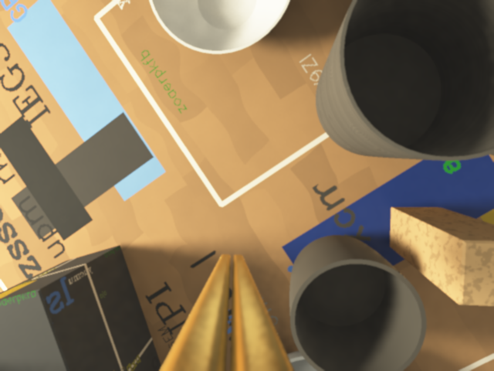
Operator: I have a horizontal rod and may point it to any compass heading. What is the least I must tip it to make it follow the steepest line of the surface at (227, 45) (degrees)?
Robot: 52
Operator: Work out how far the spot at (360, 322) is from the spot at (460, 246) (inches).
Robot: 3.9
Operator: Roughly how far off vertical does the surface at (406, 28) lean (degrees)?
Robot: 1
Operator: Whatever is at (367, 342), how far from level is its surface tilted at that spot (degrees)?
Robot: 88
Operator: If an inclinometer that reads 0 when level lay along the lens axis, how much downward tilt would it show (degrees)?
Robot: 81
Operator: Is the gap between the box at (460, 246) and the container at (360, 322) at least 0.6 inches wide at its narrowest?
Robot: no
